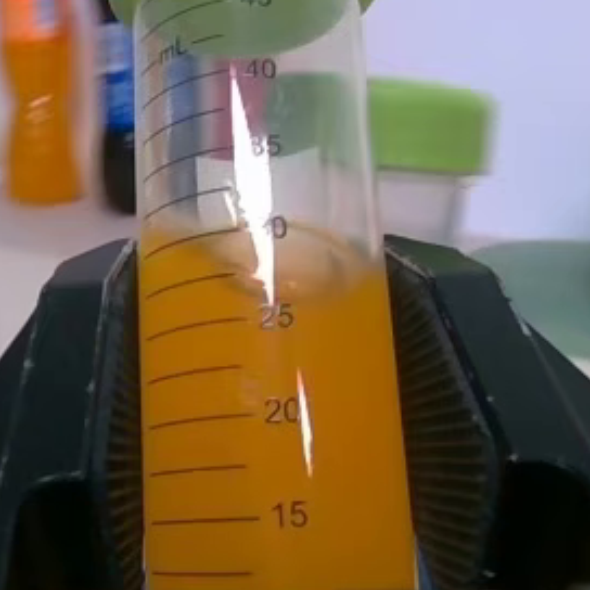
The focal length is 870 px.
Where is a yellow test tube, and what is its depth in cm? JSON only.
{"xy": [246, 374], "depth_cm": 8.5}
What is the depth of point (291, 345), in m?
0.086
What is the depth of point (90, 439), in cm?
6.8
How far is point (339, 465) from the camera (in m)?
0.084
